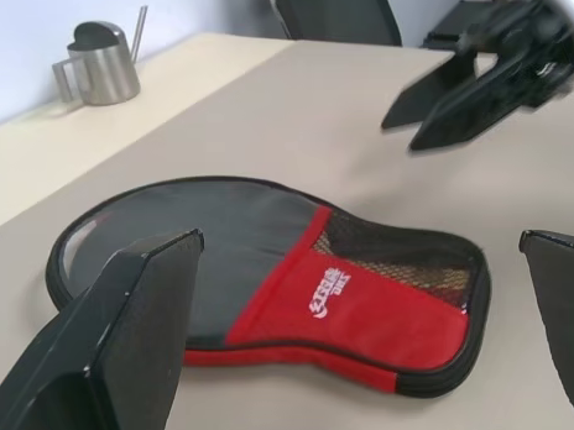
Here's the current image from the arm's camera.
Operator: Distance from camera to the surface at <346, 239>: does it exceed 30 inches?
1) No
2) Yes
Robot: 1)
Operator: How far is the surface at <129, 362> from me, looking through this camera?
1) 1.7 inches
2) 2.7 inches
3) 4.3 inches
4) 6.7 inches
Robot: 2)
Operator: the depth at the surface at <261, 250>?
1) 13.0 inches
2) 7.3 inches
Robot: 1)
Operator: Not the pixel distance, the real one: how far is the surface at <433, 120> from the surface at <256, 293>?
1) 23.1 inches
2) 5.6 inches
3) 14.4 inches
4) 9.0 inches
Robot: 2)
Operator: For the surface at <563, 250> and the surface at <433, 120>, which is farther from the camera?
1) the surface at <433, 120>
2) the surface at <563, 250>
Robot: 1)
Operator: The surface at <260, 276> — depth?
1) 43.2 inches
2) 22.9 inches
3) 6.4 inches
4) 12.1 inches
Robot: 4)
